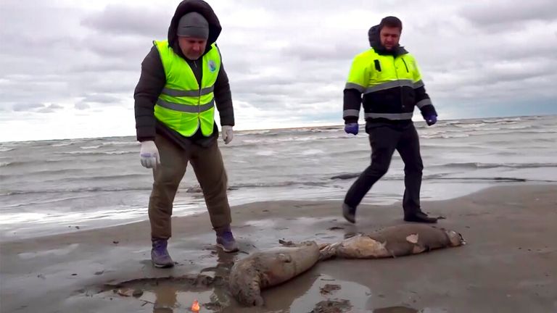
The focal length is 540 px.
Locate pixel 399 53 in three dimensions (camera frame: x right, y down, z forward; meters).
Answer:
(1.36, -1.16, 6.01)

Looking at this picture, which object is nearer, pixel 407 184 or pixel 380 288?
pixel 380 288

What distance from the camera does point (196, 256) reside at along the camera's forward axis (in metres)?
4.90

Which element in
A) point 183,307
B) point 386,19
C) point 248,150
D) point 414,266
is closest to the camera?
point 183,307

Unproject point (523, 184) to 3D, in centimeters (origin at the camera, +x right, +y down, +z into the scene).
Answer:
(416, 47, 913)

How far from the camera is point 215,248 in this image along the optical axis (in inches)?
205

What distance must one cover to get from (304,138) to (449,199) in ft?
85.3

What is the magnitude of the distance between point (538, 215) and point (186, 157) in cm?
409

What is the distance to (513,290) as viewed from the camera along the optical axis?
11.8ft

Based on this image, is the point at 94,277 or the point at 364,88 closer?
the point at 94,277

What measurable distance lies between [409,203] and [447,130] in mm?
35483

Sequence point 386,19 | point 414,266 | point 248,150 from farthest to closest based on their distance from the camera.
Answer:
point 248,150, point 386,19, point 414,266

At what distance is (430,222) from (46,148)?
29956 mm

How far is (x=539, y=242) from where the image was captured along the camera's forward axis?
479cm

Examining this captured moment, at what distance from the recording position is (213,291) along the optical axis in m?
3.93

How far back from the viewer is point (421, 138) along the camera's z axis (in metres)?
27.8

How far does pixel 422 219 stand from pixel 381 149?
969mm

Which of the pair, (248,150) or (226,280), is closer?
(226,280)

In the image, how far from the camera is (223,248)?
16.8 feet

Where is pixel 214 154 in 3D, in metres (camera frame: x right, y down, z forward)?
(-0.58, -0.02, 4.87)

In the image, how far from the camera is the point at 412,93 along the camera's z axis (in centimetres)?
606

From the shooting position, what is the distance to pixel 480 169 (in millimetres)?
12633

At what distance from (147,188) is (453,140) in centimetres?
1656
